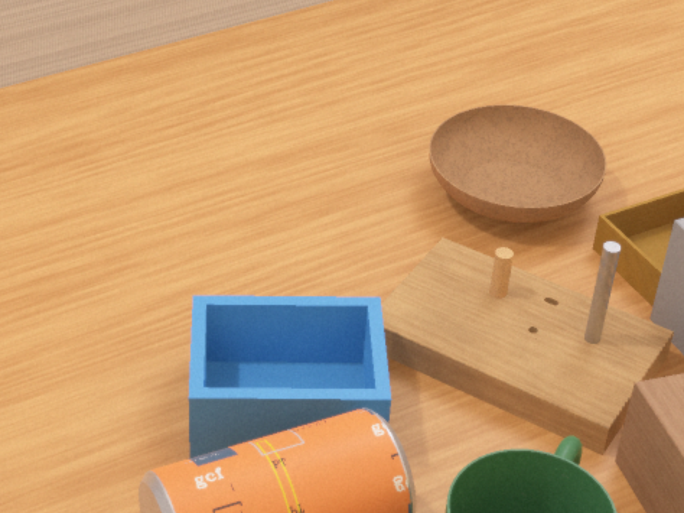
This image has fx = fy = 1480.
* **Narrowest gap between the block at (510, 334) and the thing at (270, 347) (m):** 0.004
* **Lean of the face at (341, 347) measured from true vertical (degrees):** 0
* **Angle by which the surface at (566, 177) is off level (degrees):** 32
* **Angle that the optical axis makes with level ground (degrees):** 40
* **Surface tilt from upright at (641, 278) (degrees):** 0
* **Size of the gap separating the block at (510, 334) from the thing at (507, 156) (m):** 0.034
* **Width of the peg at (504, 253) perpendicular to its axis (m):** 0.010
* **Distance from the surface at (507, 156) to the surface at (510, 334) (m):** 0.195
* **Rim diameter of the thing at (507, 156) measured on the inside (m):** 0.111
